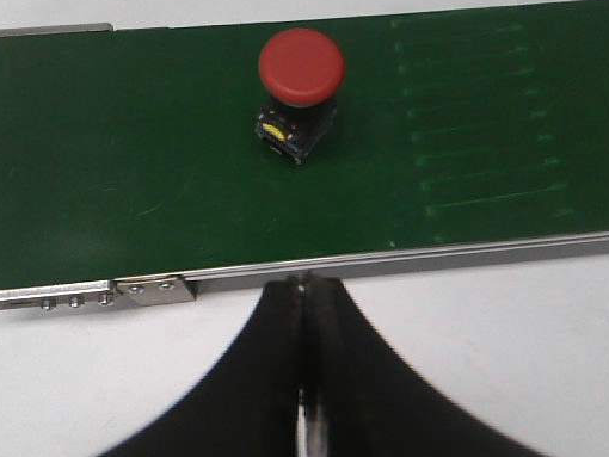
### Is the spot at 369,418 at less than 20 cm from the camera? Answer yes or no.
yes

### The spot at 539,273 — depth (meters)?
About 0.386 m from the camera.

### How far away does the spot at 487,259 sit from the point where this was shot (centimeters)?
Estimated at 38.7 cm.

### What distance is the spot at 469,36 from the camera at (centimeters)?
Approximately 35.1 cm.

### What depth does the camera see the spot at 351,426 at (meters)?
Approximately 0.074 m.

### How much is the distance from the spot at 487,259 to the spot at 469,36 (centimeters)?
They're about 14.3 cm apart.

